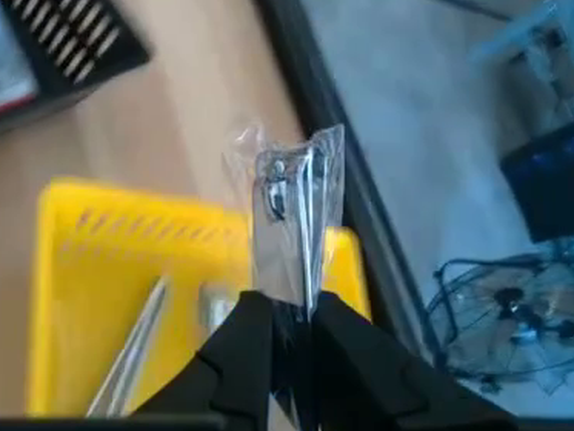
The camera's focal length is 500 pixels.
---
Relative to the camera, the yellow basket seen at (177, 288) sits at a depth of 0.24 meters.
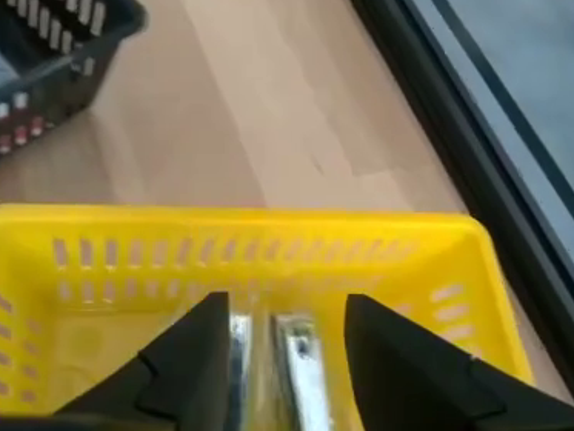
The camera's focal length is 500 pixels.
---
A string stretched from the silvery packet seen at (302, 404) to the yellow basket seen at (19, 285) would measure 0.10 meters.
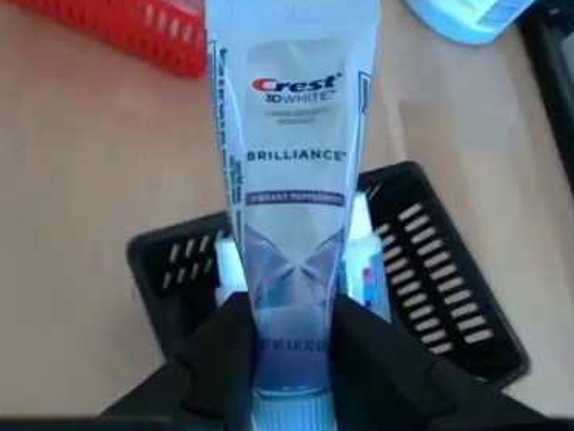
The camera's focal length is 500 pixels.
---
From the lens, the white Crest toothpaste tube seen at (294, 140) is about 0.09 meters away.
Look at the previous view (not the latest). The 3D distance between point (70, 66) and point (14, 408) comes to 0.10 meters.
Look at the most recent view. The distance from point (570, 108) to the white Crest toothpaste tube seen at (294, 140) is 0.41 meters.
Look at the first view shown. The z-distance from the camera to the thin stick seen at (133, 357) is 0.21 meters.
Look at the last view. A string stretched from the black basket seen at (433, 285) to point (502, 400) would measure 0.20 meters.
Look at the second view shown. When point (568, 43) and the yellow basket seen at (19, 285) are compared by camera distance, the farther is point (568, 43).
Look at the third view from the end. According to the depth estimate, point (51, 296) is 0.20 meters from the camera.
